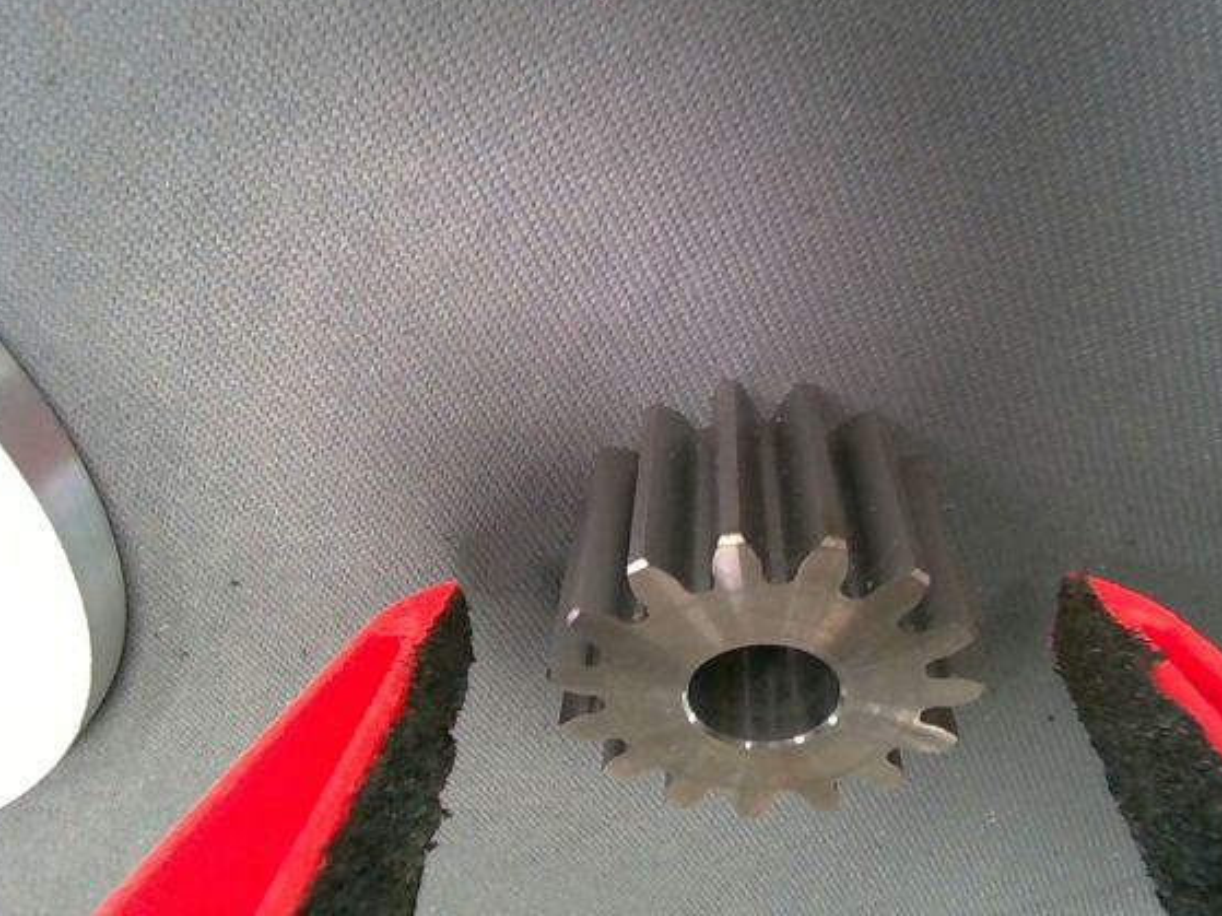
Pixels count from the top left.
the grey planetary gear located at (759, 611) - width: 0.04 m
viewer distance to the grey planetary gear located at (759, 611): 0.07 m
